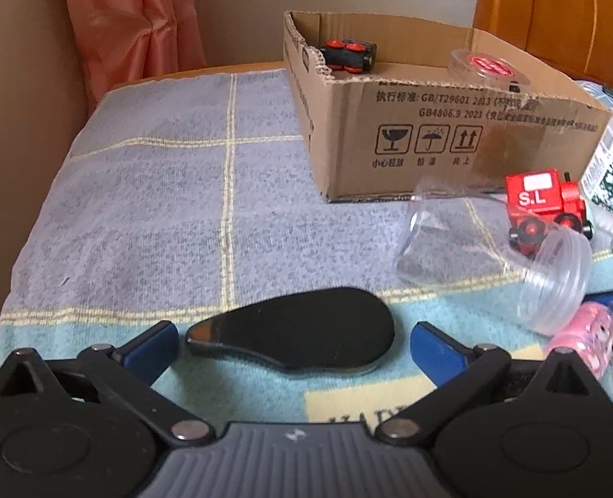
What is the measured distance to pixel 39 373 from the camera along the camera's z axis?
0.066 metres

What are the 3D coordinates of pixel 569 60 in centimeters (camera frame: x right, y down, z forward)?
(72.5, -50.5, 66.9)

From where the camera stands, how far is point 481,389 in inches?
2.90

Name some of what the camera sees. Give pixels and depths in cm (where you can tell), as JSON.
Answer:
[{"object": "black-and-red toy car", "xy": [350, 55], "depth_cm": 32.4}, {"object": "clear lidded tub", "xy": [489, 67]}, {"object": "cardboard box", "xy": [443, 144], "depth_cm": 19.1}, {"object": "flat black case", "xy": [295, 340], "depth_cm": 14.1}]

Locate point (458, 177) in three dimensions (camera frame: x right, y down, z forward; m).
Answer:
(0.098, -0.045, 0.212)

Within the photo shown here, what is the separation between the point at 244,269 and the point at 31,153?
49.4 centimetres

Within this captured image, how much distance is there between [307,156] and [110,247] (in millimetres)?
145

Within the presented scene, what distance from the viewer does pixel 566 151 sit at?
207 millimetres

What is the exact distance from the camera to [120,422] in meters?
0.058

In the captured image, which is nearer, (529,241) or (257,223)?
(529,241)

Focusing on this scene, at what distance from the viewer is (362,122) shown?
0.174 metres

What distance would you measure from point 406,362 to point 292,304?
0.057 meters

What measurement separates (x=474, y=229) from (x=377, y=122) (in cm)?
7.3

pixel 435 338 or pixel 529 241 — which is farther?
pixel 529 241

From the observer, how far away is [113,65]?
521 millimetres

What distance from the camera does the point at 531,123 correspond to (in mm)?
187

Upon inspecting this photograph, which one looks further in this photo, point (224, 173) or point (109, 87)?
point (109, 87)

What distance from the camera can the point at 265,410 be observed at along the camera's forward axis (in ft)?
0.427
